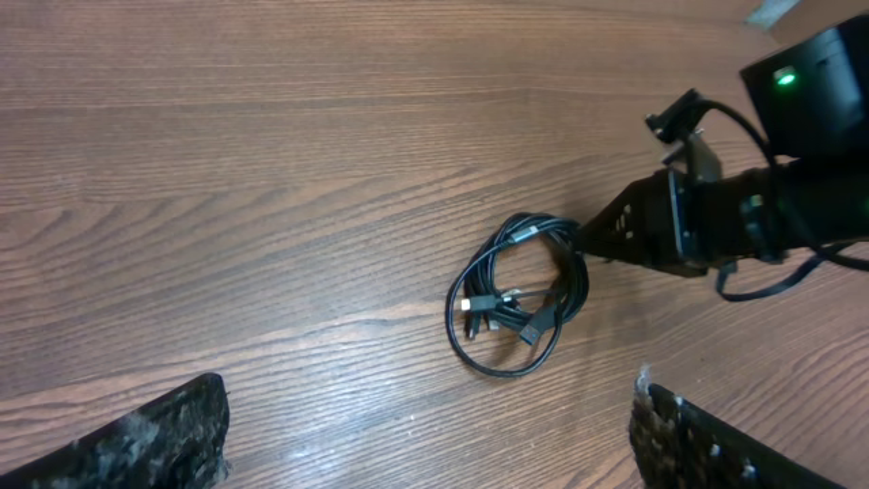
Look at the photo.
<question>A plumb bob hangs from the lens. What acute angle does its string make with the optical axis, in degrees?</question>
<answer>33 degrees</answer>
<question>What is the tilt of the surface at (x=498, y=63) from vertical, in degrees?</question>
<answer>90 degrees</answer>
